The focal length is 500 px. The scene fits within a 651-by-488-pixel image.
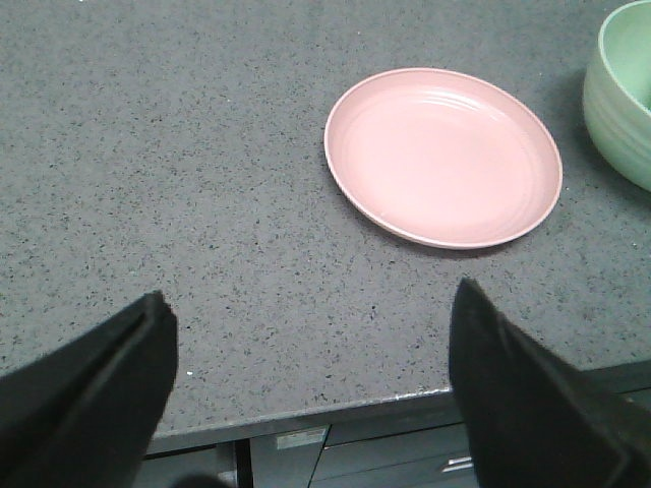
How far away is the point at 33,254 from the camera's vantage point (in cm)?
36.0

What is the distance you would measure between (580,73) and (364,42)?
0.23 meters

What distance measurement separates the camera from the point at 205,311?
344 millimetres

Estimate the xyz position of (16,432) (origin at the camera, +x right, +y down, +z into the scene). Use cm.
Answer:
(-3.9, 2.7, 6.4)

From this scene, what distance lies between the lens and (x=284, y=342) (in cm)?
33.5

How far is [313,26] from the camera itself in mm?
542

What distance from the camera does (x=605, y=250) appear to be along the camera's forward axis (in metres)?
0.40

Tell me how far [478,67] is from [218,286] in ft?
1.16

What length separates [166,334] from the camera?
0.330 feet

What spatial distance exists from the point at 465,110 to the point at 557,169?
10.4 cm

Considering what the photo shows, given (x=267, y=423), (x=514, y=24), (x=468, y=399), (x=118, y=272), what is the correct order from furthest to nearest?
(x=514, y=24)
(x=118, y=272)
(x=267, y=423)
(x=468, y=399)

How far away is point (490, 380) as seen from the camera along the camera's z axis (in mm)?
95

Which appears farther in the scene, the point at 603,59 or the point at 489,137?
the point at 489,137

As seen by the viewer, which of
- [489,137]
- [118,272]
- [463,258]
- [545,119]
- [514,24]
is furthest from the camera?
[514,24]

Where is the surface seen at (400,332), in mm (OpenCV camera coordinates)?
(51, 77, 346)

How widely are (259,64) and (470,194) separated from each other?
0.24m

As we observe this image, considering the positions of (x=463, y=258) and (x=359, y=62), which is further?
(x=359, y=62)

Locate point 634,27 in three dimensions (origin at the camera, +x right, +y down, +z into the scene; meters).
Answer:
(0.275, -0.173, 0.449)

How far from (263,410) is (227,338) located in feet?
0.18

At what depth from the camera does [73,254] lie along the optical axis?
0.36 metres

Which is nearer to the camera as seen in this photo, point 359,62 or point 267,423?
point 267,423

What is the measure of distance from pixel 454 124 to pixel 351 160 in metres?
0.11

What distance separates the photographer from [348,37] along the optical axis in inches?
21.14
